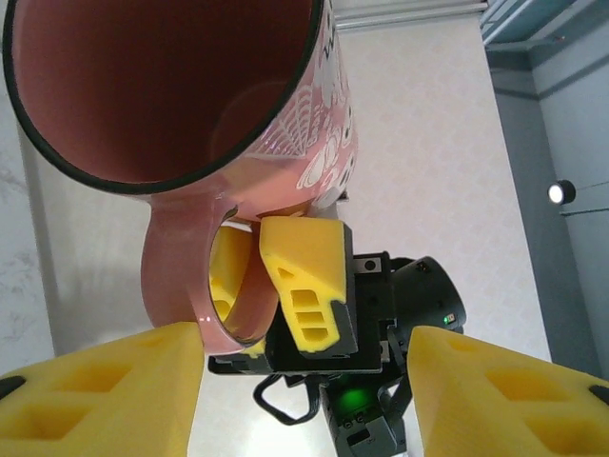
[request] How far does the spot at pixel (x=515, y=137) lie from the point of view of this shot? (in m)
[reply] 2.957 m
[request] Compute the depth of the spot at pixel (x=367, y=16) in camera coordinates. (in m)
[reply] 0.771 m
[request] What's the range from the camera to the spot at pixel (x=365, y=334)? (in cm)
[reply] 17.9 cm
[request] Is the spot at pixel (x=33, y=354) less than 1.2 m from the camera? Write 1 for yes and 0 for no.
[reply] 1
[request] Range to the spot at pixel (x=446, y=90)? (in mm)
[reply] 801 mm
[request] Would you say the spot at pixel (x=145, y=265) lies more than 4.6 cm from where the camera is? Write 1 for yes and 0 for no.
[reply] 1
